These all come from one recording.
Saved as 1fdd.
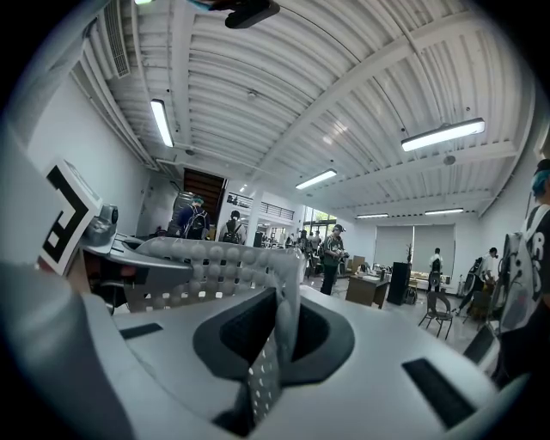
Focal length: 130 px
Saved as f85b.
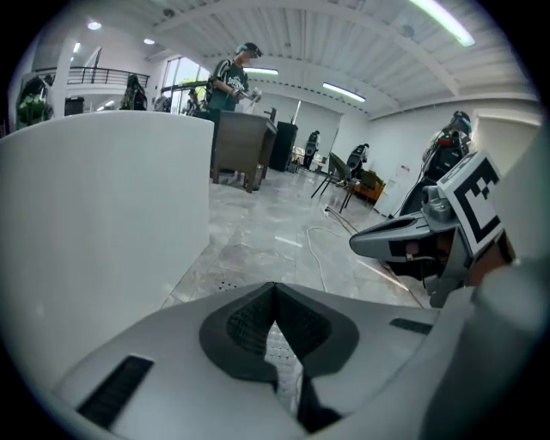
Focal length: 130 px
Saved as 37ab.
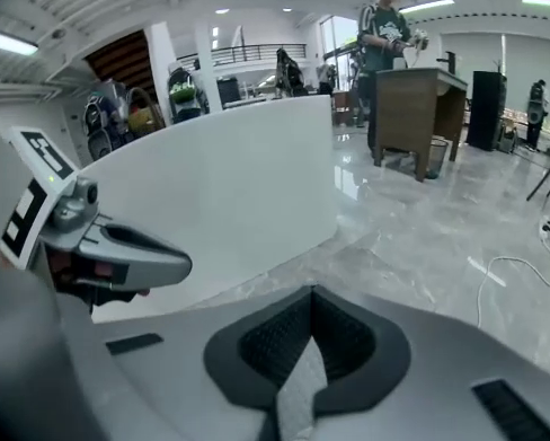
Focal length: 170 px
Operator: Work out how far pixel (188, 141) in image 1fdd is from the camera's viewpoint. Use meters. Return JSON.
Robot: {"answer_m": 2.12}
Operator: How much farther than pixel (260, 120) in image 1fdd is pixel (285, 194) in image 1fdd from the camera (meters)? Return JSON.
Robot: {"answer_m": 2.36}
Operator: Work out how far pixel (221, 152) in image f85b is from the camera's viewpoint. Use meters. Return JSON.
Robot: {"answer_m": 1.16}
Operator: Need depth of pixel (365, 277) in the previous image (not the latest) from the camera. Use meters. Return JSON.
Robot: {"answer_m": 0.71}
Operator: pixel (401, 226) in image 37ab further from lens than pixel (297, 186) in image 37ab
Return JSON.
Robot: {"answer": true}
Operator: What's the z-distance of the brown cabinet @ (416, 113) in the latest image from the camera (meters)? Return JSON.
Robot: {"answer_m": 0.69}
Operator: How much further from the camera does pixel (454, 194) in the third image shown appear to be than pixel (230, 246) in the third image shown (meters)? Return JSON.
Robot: {"answer_m": 0.11}
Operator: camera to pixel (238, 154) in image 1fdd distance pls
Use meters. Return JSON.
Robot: {"answer_m": 2.63}
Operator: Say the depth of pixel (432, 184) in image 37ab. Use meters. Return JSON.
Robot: {"answer_m": 0.82}
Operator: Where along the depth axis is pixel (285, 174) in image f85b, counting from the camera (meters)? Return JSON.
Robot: {"answer_m": 2.59}
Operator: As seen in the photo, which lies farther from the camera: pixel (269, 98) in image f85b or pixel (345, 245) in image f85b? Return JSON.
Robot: {"answer": "pixel (269, 98) in image f85b"}
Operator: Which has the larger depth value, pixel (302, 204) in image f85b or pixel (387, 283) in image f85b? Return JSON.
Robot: {"answer": "pixel (302, 204) in image f85b"}
